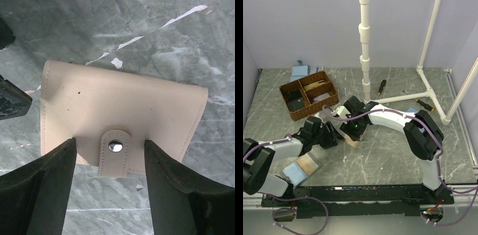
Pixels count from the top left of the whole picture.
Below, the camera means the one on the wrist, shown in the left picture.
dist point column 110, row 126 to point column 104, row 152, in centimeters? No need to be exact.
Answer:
Close to 2 centimeters.
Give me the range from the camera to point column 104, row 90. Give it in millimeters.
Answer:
The depth is 135 millimeters.
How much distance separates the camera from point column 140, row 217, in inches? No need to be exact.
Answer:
8 inches from the camera.
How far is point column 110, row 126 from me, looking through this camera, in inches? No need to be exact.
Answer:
I'd say 6 inches.
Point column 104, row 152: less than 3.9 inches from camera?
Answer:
No.
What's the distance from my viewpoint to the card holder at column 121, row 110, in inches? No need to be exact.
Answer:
Around 6 inches.
